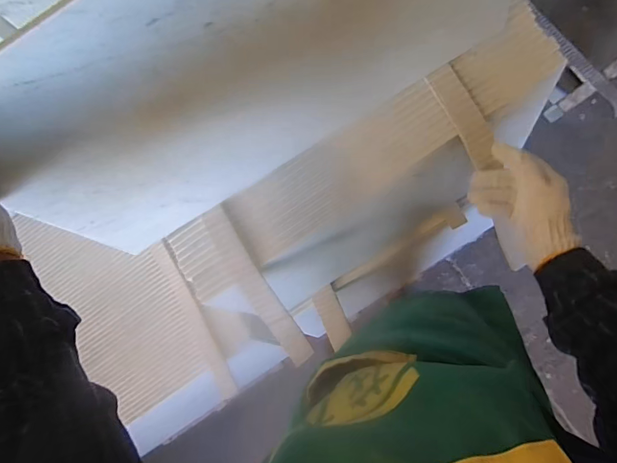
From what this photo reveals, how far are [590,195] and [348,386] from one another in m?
1.23

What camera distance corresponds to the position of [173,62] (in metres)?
0.35

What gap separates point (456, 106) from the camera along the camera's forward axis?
20.19 inches

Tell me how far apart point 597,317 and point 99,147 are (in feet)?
1.67

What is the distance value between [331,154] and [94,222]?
32.0 cm

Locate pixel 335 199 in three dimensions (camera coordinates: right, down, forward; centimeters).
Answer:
(4.0, -4.8, 55.9)

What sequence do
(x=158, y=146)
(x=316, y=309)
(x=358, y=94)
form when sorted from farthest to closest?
(x=316, y=309), (x=358, y=94), (x=158, y=146)

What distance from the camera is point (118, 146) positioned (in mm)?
396

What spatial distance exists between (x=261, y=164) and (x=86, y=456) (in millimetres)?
372

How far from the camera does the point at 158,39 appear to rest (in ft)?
1.04

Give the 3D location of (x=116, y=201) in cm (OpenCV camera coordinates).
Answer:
(-22.9, -3.6, 45.1)

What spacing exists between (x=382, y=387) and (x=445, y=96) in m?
0.39

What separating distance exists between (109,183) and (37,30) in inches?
7.38

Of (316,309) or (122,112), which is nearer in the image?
(122,112)

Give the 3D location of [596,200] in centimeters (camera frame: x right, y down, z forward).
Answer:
(92.6, -9.9, 120.7)

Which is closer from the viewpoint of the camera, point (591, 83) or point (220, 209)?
point (220, 209)

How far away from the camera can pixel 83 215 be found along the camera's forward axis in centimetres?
44.0

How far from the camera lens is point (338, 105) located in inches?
20.12

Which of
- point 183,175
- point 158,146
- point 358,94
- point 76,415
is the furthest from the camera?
point 358,94

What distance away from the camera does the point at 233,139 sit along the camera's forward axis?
473mm

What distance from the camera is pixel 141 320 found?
881 mm

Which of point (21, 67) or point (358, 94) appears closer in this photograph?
point (21, 67)

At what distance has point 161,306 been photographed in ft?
2.94
